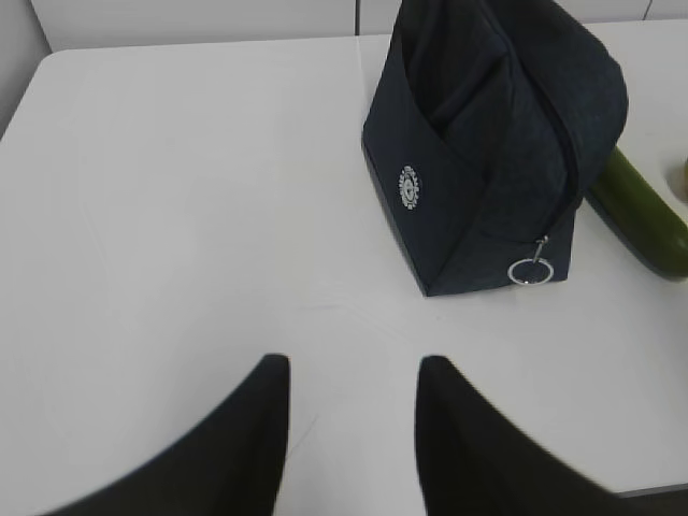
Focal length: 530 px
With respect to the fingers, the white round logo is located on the right.
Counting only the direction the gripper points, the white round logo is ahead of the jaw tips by 26.8 centimeters.
